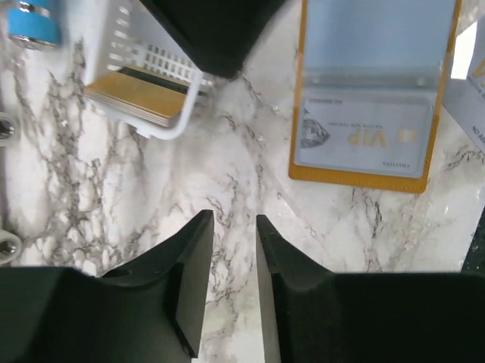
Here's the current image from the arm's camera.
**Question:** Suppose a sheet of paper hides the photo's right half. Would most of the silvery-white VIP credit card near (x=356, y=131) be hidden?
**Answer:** yes

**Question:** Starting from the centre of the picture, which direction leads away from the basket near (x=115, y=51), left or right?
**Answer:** right

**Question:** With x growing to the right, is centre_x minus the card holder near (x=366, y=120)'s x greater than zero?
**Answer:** no

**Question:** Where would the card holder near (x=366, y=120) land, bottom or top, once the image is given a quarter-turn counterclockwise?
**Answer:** top

